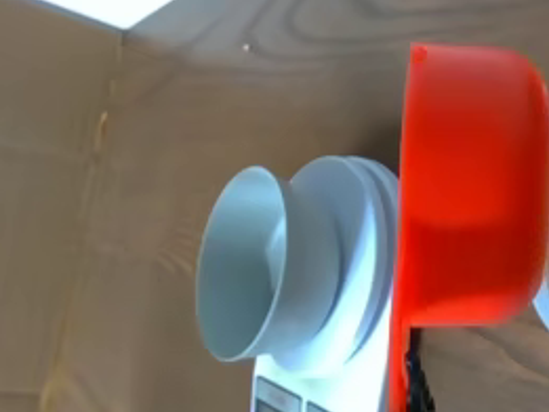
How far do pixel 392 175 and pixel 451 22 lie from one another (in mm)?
103

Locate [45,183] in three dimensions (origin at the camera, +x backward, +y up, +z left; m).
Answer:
(-1.130, 0.032, 0.346)

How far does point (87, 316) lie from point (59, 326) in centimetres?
12.5

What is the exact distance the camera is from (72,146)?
1.146 metres

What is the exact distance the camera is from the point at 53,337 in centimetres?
113.4

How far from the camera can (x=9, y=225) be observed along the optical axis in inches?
43.65

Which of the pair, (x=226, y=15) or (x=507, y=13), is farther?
(x=226, y=15)

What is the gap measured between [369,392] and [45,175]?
0.861m

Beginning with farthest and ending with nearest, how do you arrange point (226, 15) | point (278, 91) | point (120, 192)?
point (120, 192) → point (226, 15) → point (278, 91)

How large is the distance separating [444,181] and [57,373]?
111.7 centimetres

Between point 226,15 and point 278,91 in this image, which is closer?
point 278,91

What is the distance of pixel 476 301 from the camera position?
3.88 inches

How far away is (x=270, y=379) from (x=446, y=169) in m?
0.410

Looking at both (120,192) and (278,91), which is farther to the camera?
(120,192)

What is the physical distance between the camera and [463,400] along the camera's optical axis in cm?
34.6

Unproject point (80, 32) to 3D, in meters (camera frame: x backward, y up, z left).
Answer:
(-1.147, 0.269, 0.293)

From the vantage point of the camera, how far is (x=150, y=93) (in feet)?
3.205

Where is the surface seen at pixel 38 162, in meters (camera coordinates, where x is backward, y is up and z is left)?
(-1.126, 0.064, 0.353)

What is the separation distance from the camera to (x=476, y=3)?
406mm

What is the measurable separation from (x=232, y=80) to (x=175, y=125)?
15.1 cm

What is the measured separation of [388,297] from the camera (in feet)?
1.261

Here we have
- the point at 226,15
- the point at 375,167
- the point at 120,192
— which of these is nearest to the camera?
the point at 375,167

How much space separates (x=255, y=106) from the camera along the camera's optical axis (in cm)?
65.8
